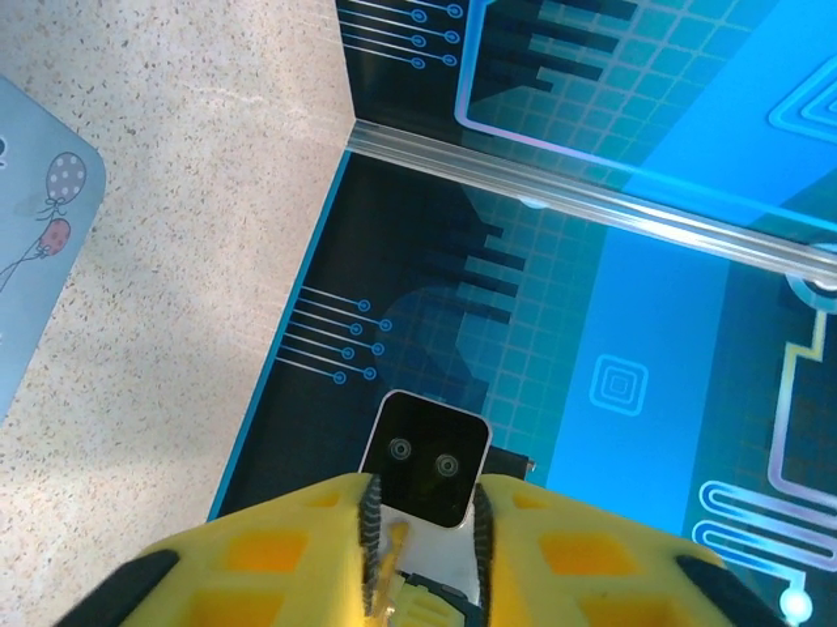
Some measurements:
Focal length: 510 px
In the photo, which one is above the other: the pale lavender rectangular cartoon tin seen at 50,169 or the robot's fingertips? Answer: The pale lavender rectangular cartoon tin seen at 50,169.
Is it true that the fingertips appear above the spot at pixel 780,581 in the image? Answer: Yes.
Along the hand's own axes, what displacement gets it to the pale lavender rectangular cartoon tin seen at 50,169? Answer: Left: 0.117 m, up: 0.042 m, forward: 0.090 m.
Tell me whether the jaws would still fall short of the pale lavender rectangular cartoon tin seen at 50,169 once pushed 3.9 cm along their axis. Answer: Yes.
